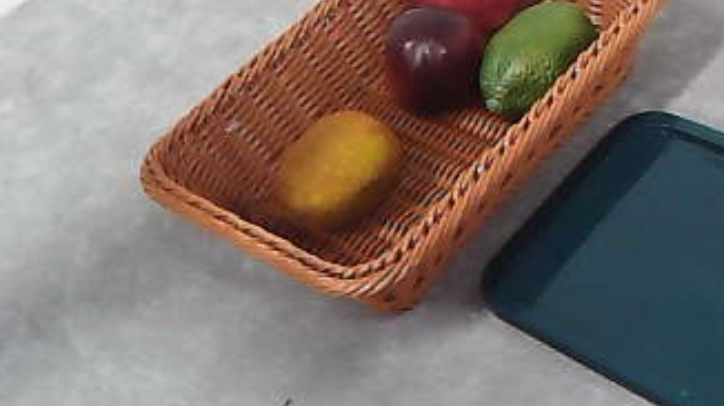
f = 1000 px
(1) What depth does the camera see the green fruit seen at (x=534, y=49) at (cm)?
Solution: Looks like 55.0 centimeters.
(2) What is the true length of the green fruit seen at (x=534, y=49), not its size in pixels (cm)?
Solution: Around 7.3 centimeters long.
